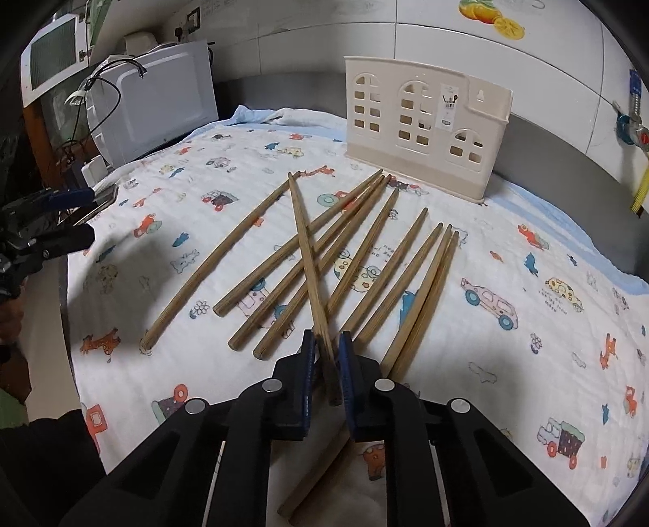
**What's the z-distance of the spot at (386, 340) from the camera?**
13.8 cm

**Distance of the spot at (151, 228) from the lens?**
22.1 cm

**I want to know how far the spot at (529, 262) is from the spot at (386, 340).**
17.2 cm

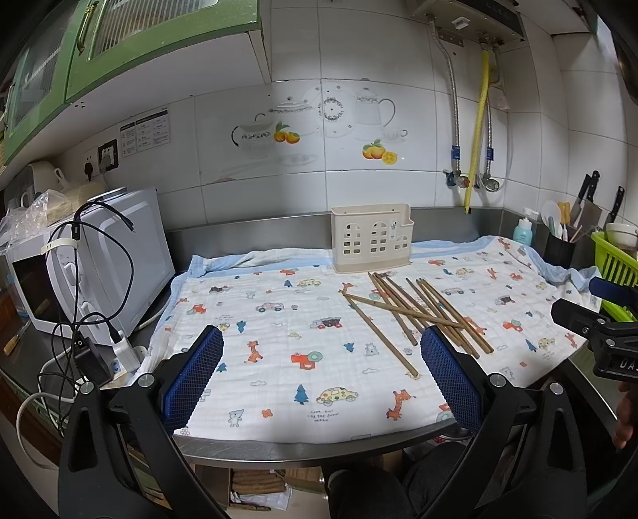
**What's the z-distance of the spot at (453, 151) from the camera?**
58.3 cm

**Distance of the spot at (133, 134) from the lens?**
46.4 cm

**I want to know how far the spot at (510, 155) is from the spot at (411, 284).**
63.0 cm

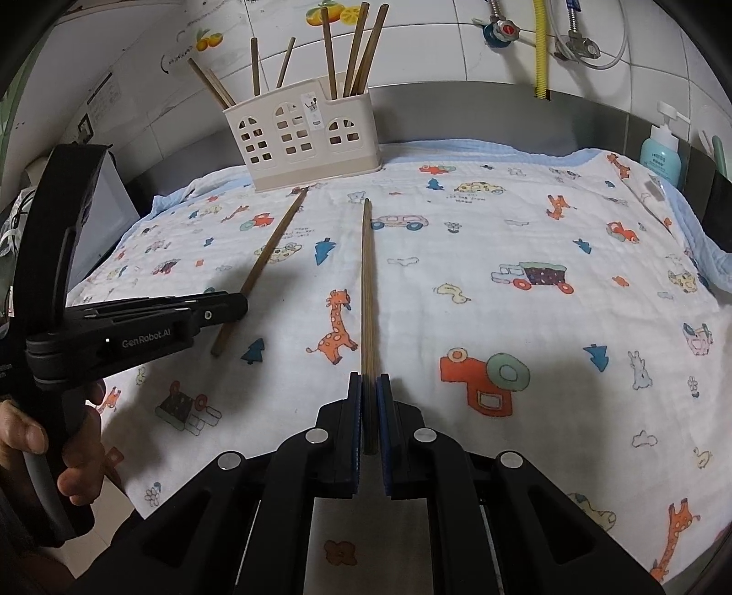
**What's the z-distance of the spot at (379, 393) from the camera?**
10.8 cm

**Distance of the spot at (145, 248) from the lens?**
35.6 cm

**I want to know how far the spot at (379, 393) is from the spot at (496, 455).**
5.6 cm

